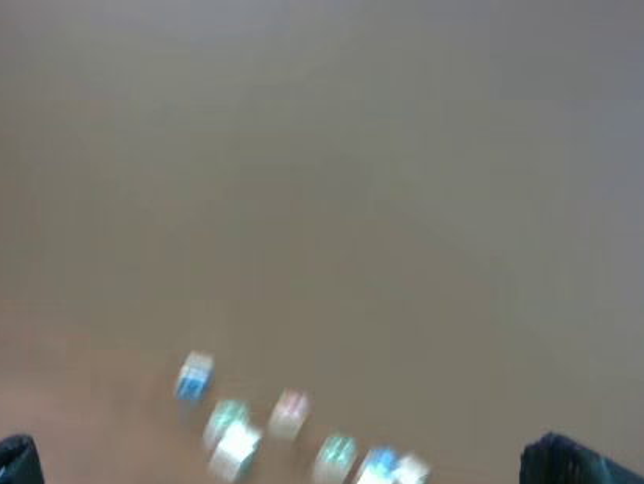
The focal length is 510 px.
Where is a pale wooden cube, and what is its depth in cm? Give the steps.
Pixel: (236, 450)
Edges: (222, 478), (249, 425)
Size in pixels = sqrt((249 - 222)**2 + (478 - 425)**2) = 59 px
True size ~ 5.9 cm
Depth = focal length * true size / size in pixels = 510 * 5.9 / 59 = 51.0 cm
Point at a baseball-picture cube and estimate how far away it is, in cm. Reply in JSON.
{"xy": [337, 455], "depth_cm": 55.5}
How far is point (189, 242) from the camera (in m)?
0.611
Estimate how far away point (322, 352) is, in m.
0.641
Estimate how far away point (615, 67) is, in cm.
55.5
